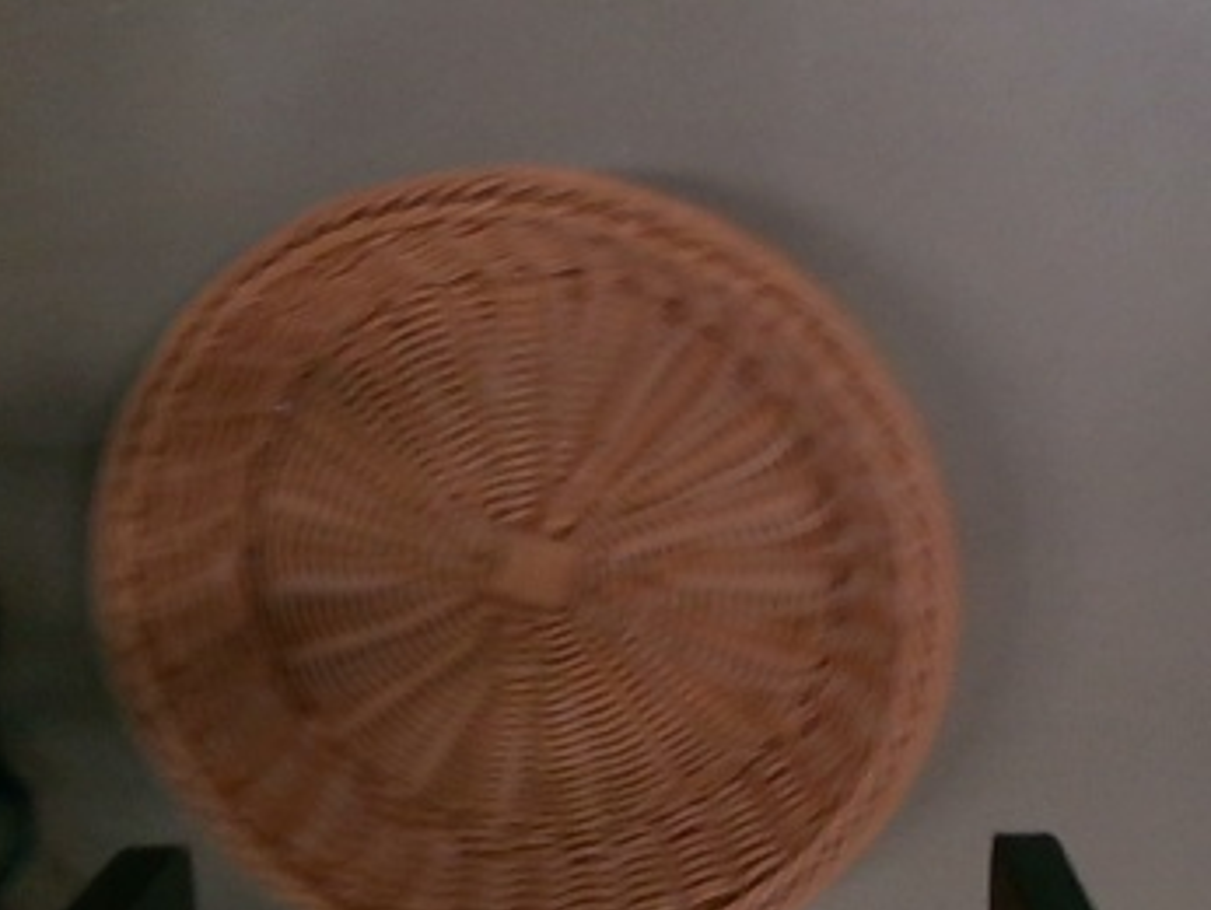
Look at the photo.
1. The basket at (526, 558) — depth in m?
0.498
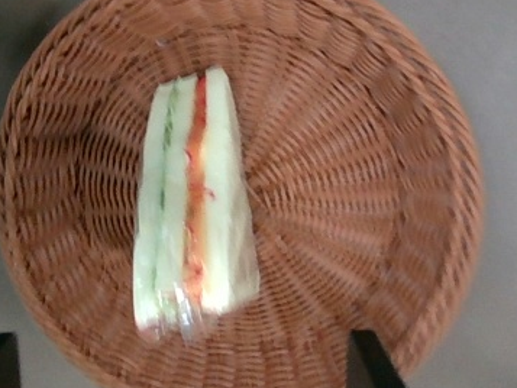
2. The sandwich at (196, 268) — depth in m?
0.270
